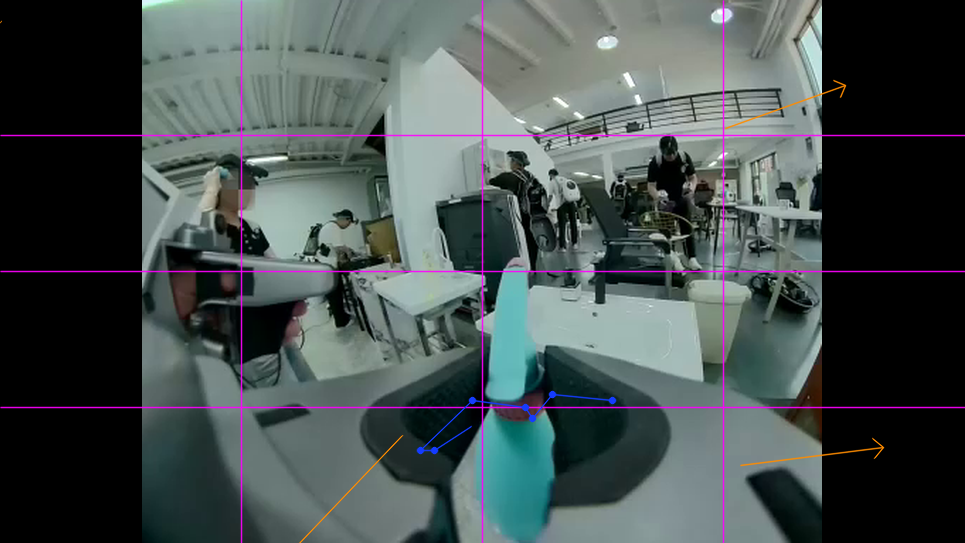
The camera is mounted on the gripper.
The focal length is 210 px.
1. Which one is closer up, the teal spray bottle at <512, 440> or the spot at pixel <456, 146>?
the teal spray bottle at <512, 440>
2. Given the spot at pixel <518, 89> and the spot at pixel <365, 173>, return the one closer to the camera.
the spot at pixel <365, 173>
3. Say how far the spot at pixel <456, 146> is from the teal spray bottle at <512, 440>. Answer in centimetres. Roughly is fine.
325 cm
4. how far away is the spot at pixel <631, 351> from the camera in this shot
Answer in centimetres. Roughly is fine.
50 cm
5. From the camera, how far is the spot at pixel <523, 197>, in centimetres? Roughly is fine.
238 cm
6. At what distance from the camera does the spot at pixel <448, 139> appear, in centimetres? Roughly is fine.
264 cm
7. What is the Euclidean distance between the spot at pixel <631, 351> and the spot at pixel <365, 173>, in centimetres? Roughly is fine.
543 cm
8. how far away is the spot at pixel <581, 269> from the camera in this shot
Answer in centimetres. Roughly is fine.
260 cm
